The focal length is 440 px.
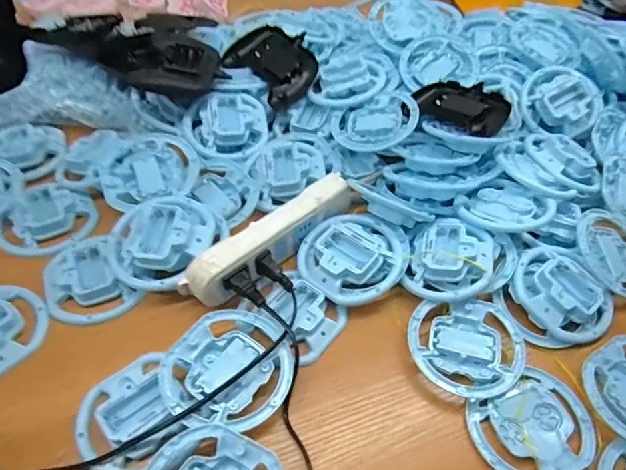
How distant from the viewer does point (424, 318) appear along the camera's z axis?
1.338 feet

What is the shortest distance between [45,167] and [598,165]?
0.650m

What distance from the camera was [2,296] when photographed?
432mm

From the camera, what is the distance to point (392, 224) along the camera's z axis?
18.10 inches

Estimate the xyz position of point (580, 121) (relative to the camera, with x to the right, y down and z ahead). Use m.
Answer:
(0.349, -0.147, 0.564)

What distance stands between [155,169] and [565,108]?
50.9 centimetres

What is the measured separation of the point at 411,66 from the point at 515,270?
1.094 ft

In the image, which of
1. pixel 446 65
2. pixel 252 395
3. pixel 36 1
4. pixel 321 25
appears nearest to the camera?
pixel 252 395

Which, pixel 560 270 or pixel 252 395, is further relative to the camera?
pixel 560 270

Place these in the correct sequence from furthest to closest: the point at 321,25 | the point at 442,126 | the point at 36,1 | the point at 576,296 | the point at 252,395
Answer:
1. the point at 36,1
2. the point at 321,25
3. the point at 442,126
4. the point at 576,296
5. the point at 252,395

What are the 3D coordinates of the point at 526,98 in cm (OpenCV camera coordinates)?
(28.4, -17.9, 58.2)

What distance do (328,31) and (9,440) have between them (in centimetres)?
63.3

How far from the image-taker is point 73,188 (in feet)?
1.692

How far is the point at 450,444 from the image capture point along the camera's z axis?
350 millimetres

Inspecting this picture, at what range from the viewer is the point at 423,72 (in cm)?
62.3

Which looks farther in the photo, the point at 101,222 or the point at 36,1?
the point at 36,1

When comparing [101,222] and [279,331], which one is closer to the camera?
[279,331]

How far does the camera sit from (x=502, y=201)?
0.478 meters

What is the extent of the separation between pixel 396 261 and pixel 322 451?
0.190 meters

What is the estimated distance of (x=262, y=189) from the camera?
1.665 feet

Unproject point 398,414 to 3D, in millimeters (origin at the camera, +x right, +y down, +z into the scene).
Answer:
(74, 156, 367)

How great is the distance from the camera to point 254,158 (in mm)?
545

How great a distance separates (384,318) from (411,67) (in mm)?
373
